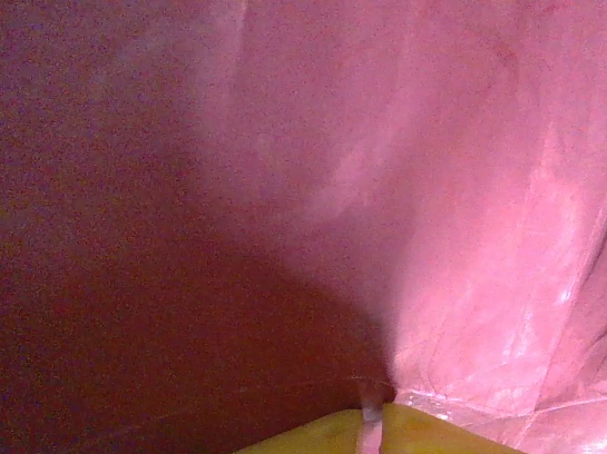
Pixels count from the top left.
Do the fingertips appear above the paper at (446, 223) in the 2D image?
No.
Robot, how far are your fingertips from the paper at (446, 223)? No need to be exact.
Around 47 mm.
